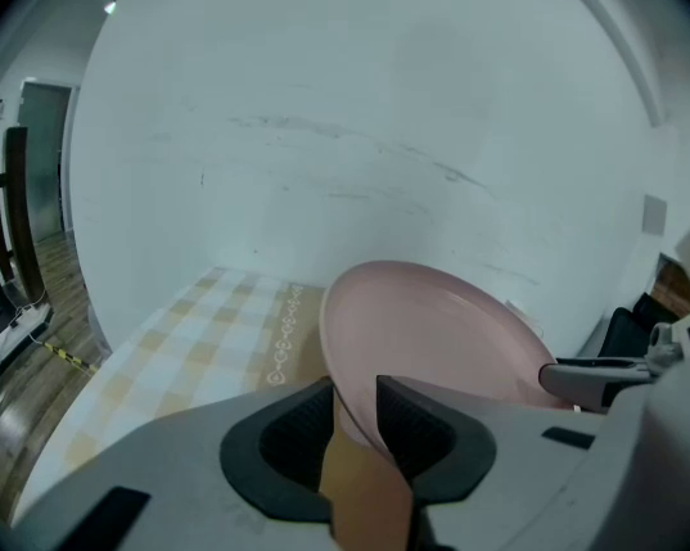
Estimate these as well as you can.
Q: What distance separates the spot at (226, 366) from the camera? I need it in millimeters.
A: 183 mm
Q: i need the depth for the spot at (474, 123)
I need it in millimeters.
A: 271 mm
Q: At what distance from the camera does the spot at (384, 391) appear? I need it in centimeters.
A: 8.7 cm
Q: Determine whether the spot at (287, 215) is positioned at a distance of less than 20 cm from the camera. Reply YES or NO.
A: NO
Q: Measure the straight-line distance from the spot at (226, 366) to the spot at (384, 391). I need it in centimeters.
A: 18.3 cm
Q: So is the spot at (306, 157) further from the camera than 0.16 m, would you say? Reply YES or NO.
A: YES
